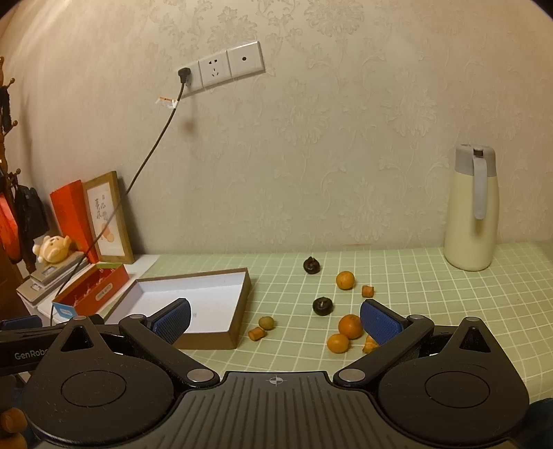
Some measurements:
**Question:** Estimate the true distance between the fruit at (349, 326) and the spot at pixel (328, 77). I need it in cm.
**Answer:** About 53.0 cm apart.

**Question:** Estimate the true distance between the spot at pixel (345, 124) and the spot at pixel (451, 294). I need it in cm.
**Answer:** About 44.4 cm apart.

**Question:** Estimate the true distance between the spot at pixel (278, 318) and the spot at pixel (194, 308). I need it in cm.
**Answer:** About 20.1 cm apart.

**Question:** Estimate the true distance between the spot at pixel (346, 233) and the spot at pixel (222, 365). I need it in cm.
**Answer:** About 45.4 cm apart.

